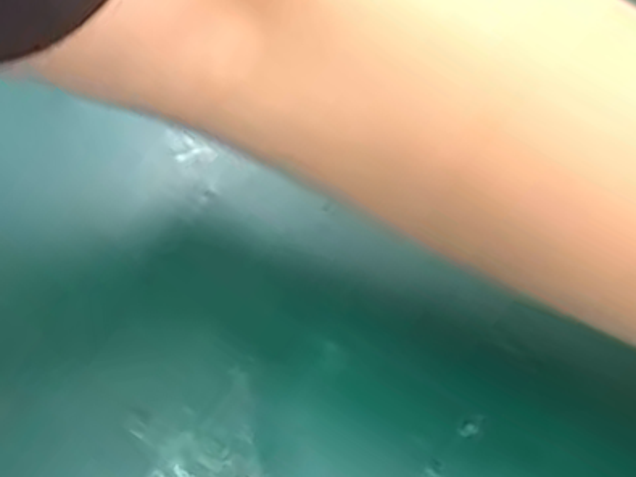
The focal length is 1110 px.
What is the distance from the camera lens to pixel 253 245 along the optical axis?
378mm

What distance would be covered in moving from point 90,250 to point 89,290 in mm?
17

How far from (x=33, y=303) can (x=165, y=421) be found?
62 mm

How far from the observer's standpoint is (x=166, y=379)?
329 millimetres

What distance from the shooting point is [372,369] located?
34.9 centimetres

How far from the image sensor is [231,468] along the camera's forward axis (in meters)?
0.31

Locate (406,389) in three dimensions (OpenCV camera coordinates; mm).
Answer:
(25, 45, 345)

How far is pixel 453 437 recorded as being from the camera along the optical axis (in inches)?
13.32

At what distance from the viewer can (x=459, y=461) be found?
33.4 cm

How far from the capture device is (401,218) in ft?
1.04

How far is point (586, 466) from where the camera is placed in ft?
1.11

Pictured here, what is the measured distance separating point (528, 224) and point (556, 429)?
0.07 m

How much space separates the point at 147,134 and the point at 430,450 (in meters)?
0.14

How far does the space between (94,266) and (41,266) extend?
1.8 centimetres

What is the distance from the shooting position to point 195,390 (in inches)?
12.88

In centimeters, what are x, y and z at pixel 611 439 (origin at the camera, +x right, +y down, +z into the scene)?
(8.2, 5.9, 34.6)

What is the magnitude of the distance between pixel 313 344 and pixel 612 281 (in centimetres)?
8.8

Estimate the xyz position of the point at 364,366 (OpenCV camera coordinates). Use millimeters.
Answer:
(13, 39, 349)
